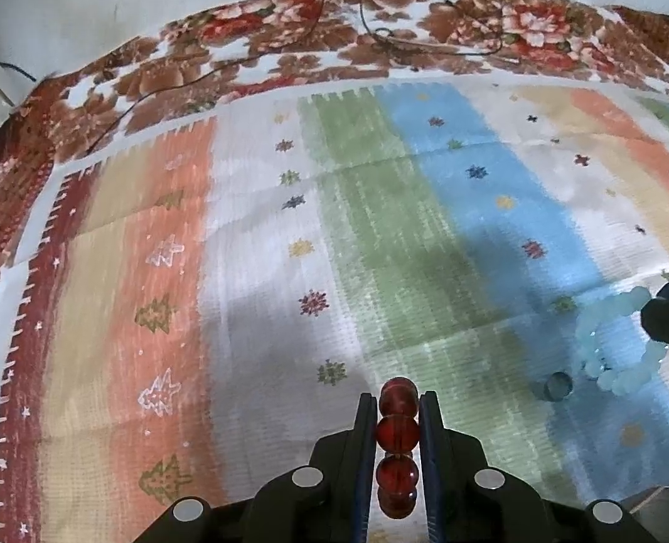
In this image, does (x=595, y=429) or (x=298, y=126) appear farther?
(x=298, y=126)

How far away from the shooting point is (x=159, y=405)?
252 mm

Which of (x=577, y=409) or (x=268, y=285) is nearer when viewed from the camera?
(x=577, y=409)

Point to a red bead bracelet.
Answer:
[398, 432]

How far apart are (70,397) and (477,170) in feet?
1.477

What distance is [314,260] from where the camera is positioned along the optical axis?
0.322m

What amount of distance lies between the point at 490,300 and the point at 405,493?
0.210m

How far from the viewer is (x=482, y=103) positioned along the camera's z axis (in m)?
0.479

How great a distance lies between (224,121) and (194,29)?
45.7 centimetres

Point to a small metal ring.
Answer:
(558, 386)

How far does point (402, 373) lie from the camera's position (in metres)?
0.252

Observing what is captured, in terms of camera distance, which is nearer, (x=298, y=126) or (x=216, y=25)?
(x=298, y=126)

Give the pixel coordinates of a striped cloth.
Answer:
[390, 249]

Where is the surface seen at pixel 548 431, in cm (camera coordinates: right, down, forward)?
(14.0, 10.5, 21.1)

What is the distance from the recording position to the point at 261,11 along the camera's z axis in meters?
0.729

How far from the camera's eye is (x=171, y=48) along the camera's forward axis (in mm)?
690

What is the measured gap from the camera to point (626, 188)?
34.9 centimetres

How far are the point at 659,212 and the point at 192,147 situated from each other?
577mm

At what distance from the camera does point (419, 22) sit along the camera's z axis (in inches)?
26.57

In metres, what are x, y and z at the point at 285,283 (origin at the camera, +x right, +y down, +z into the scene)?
(-0.040, 0.009, 0.310)
